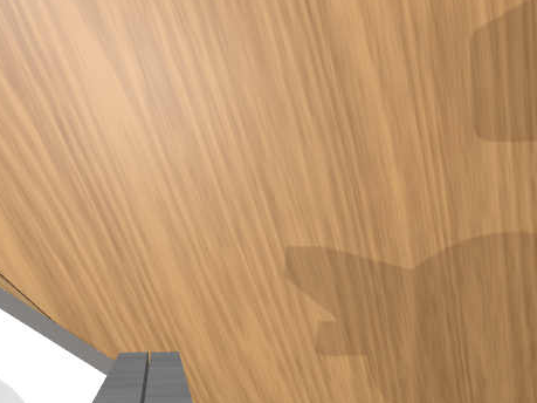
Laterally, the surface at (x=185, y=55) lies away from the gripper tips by 7 millimeters right.
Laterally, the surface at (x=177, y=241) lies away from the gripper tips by 2 millimeters right.
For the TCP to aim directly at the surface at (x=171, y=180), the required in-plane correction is 1 millimeter right and 10 millimeters up.
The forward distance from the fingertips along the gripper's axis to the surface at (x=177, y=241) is 106 millimeters.
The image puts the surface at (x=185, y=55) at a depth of 183 millimeters.
